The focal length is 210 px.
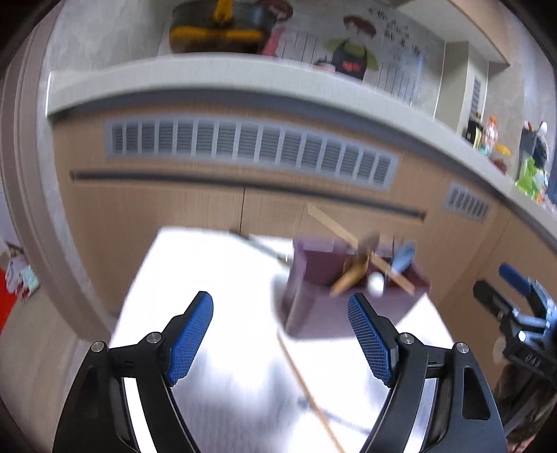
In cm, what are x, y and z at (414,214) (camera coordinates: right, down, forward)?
(33.0, -5.2, 44.8)

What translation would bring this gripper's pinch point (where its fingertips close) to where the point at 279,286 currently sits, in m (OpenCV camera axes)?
(0.001, 0.045, 0.197)

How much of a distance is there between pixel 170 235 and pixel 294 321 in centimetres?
28.8

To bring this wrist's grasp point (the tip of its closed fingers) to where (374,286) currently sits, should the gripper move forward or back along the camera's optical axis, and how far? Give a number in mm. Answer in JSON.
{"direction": "forward", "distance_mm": 79}

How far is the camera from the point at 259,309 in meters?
0.285

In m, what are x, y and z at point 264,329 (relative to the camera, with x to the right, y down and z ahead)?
(-0.019, 0.122, 0.260)

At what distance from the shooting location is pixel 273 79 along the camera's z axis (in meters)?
0.257

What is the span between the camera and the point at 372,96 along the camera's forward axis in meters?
0.274

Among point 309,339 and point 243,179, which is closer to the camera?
point 309,339

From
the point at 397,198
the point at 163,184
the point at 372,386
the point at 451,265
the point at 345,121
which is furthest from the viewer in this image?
the point at 451,265

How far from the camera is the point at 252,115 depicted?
12.07 inches

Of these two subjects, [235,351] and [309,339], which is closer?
[235,351]

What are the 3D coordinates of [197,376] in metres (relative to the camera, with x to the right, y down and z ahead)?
(-0.090, 0.155, 0.186)

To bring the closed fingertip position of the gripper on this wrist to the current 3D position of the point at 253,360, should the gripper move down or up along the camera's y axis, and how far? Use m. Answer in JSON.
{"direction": "down", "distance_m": 0.111}

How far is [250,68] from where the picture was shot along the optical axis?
24.3cm

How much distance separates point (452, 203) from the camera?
429 mm

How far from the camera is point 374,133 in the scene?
1.098 feet

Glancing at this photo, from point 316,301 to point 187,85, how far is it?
34.7 centimetres

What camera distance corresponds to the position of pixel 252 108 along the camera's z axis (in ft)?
0.985

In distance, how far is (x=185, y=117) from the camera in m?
0.293

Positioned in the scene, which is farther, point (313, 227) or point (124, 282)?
point (124, 282)

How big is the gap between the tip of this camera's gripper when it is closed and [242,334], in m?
0.153

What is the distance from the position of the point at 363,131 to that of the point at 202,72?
0.950ft

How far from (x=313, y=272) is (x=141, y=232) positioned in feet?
1.233

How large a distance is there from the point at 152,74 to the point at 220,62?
113 millimetres

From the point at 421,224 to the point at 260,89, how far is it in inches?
18.46

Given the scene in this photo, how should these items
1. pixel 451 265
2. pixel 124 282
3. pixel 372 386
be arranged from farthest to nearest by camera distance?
pixel 451 265, pixel 124 282, pixel 372 386
